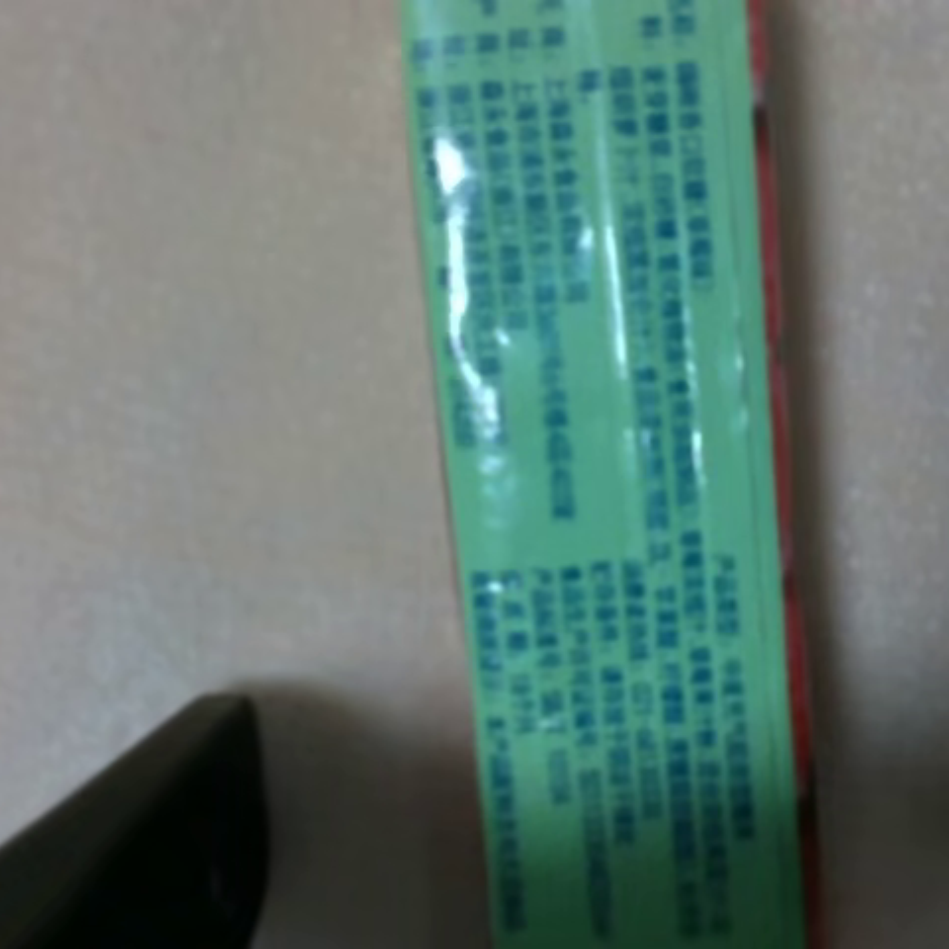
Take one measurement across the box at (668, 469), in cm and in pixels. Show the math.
Real size ≈ 3.0 cm
Endpoints: (447, 485), (788, 461)
Size in pixels = √((788 - 447)² + (485 - 461)²) = 342 px
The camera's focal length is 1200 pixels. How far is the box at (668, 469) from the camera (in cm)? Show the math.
Depth = focal length · real size / size in pixels = 1200 · 3.0 / 342 = 10.5 cm
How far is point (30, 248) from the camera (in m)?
0.12
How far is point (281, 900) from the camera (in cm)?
12.9
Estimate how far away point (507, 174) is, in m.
0.10
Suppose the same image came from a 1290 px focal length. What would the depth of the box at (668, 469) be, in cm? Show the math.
Depth = focal length · real size / size in pixels = 1290 · 3.0 / 342 = 11.3 cm
